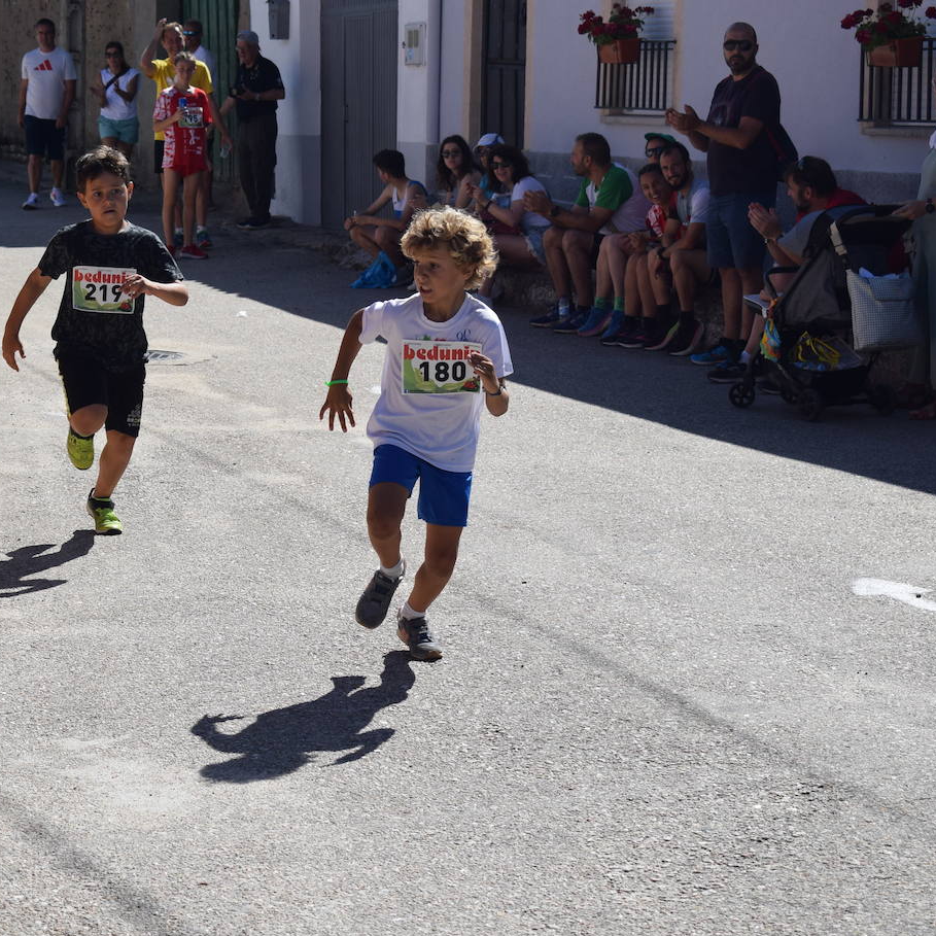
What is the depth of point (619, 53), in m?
15.734
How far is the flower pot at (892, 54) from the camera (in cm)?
1271.1
